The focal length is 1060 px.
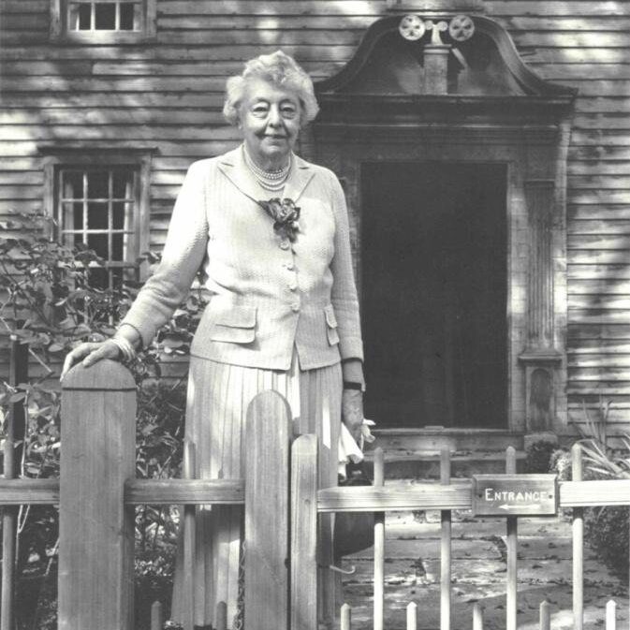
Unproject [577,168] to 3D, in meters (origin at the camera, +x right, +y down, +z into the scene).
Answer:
(2.33, -1.31, 9.45)

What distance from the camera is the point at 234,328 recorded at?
3.38 meters

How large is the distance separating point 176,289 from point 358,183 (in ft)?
19.7

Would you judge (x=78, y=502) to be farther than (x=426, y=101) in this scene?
No

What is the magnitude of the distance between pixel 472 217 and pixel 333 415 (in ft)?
27.1

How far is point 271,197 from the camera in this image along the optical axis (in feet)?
11.4

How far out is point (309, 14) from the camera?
31.1 ft

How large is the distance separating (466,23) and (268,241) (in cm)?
639

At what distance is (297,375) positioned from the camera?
3.42 m

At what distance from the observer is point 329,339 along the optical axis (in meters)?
3.53

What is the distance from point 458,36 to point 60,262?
208 inches

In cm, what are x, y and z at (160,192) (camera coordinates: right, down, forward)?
(-138, -110, 952)

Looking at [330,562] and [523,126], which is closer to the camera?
[330,562]

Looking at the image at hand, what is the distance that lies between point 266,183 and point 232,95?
31 centimetres

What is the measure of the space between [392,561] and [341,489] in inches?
128

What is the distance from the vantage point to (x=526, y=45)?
31.0 ft

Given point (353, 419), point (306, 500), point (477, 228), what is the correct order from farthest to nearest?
1. point (477, 228)
2. point (353, 419)
3. point (306, 500)

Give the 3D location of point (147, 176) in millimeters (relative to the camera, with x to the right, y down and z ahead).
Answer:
(-1495, -1236, 9484)

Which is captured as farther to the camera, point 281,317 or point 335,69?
point 335,69

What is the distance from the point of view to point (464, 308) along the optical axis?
11.6 meters

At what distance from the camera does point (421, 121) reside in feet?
30.3

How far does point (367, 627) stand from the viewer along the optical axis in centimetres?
459

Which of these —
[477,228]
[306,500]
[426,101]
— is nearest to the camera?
[306,500]
